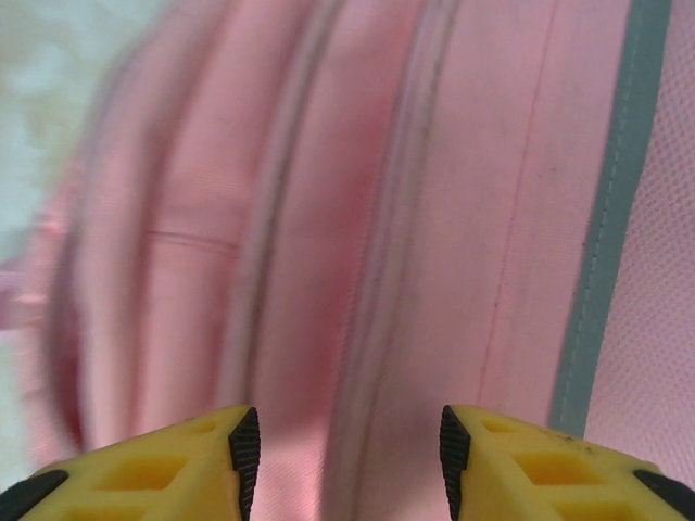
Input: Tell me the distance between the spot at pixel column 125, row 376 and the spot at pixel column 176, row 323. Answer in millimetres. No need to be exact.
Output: Somewhere around 18 millimetres.
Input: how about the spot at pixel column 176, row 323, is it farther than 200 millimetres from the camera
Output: no
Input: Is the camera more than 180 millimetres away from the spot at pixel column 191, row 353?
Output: no
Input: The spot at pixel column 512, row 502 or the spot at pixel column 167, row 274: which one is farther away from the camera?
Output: Looks like the spot at pixel column 167, row 274.
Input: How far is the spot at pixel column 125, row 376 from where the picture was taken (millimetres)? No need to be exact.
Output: Close to 104 millimetres.
